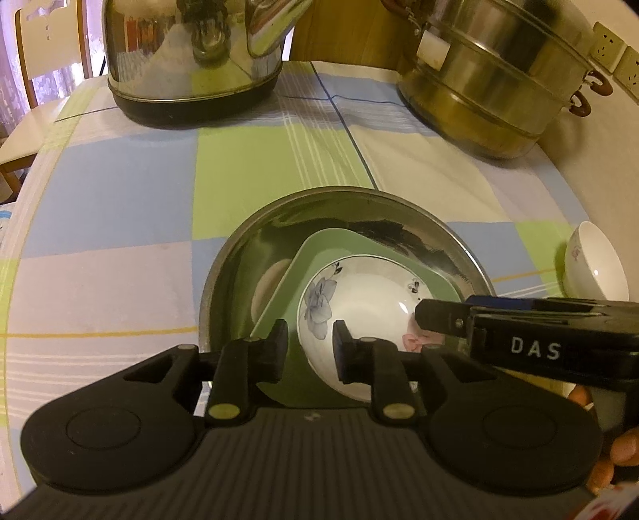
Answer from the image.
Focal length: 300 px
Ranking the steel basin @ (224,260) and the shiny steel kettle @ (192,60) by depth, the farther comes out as the shiny steel kettle.
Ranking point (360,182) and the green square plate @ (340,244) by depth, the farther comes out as point (360,182).
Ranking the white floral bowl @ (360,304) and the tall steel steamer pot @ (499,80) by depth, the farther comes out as the tall steel steamer pot.
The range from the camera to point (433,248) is 22 centimetres.
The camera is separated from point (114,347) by 16 centimetres.
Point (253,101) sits 31 centimetres from the camera.
